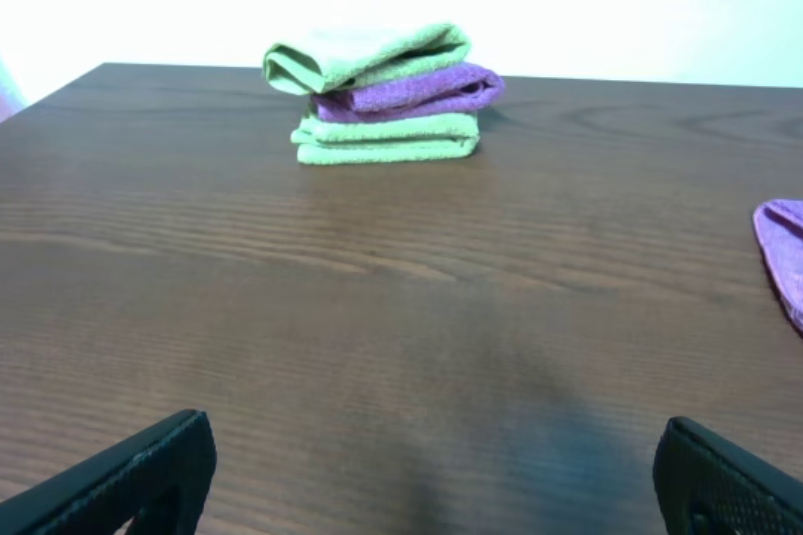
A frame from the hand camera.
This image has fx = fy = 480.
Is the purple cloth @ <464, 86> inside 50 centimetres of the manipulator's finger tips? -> yes
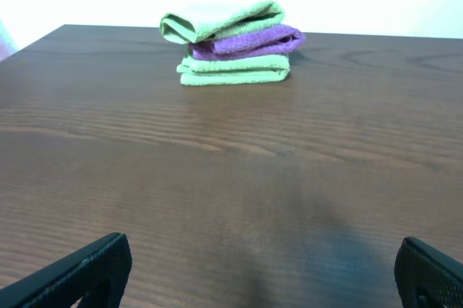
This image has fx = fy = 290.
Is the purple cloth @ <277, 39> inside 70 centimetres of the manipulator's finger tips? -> yes
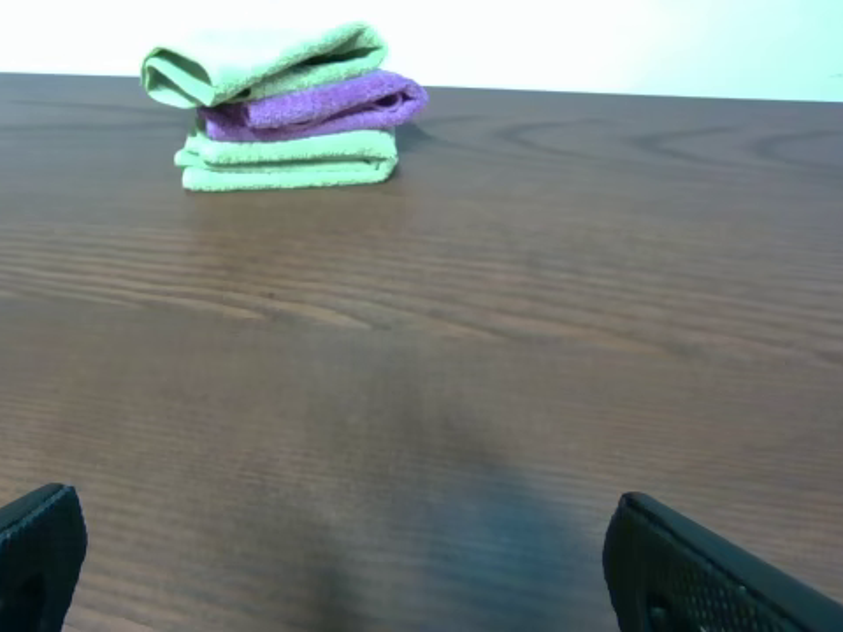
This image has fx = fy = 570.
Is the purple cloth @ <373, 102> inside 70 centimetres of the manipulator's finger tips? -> yes
